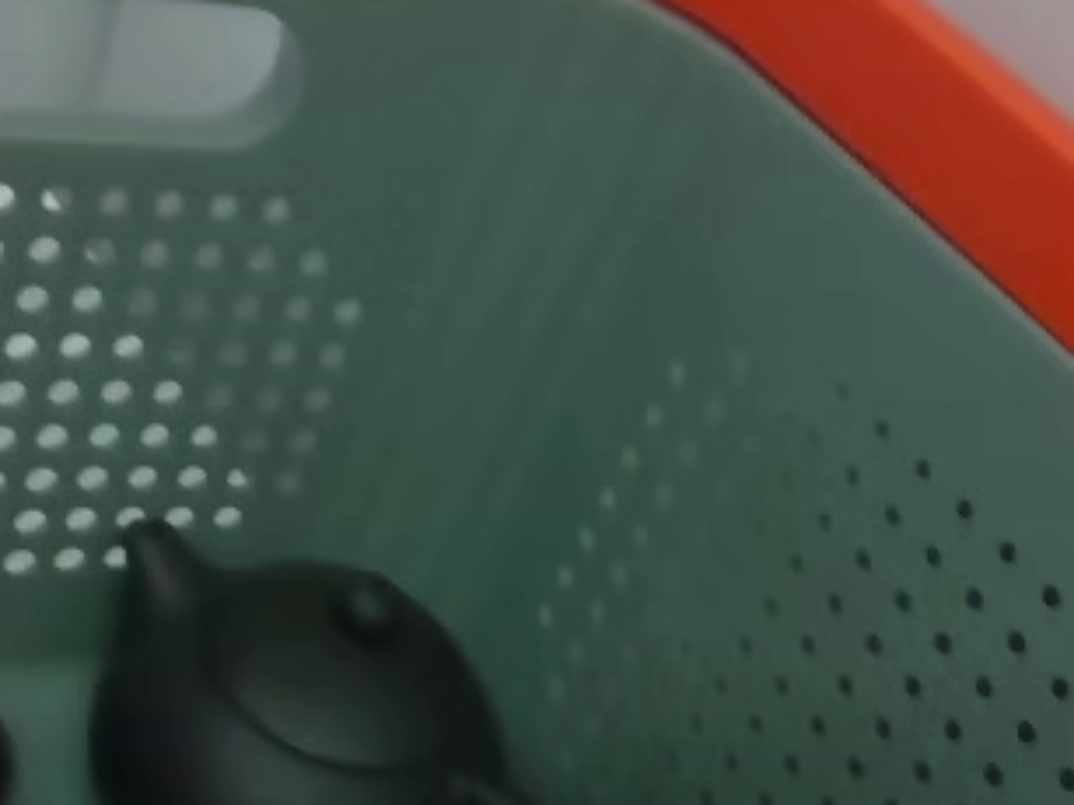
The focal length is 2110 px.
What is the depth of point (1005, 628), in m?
0.354
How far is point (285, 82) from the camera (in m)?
0.361
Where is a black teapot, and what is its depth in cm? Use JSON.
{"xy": [320, 768], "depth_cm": 38.5}
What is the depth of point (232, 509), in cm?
43.1
